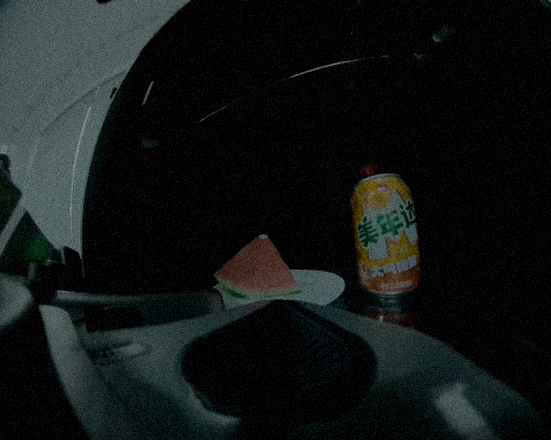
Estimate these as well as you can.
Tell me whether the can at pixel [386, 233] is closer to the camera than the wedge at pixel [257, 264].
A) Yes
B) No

A) Yes

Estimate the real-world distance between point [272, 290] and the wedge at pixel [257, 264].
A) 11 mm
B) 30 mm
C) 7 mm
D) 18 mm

B) 30 mm

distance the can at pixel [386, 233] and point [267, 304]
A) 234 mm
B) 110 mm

B) 110 mm

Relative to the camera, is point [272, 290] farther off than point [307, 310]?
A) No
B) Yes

B) Yes

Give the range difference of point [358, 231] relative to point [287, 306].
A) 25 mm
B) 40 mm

B) 40 mm

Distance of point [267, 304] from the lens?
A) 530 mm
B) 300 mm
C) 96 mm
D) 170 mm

C) 96 mm

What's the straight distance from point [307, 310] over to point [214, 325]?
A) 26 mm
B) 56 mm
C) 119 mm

B) 56 mm

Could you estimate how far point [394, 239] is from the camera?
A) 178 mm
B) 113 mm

B) 113 mm

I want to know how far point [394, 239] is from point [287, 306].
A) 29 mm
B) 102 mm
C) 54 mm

B) 102 mm

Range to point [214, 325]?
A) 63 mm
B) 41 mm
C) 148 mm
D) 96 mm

A) 63 mm

